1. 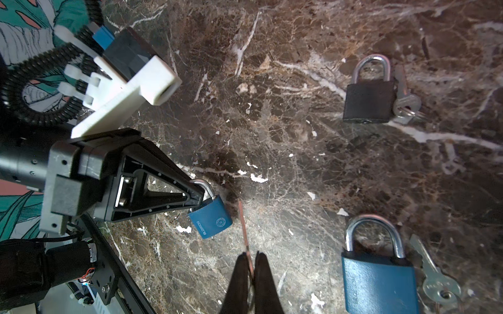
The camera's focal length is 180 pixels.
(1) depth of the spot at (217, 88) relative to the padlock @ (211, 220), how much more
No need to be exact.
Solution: around 5 cm
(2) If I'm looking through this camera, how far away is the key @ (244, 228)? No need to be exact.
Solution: around 19 cm
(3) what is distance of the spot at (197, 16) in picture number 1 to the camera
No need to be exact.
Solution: around 26 cm
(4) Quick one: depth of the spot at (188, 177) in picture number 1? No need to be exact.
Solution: around 19 cm
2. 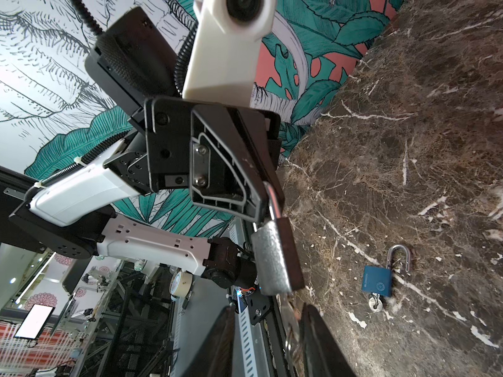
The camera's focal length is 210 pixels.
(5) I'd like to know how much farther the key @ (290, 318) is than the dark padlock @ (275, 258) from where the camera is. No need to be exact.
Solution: around 31 cm
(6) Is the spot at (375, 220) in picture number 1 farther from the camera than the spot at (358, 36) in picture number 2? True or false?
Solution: false
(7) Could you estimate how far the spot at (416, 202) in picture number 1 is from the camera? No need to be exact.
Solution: around 13 cm
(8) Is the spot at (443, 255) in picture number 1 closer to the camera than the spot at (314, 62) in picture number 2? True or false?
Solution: true
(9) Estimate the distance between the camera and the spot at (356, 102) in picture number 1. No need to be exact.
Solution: around 14 cm
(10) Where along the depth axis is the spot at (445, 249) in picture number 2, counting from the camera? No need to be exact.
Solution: around 25 cm
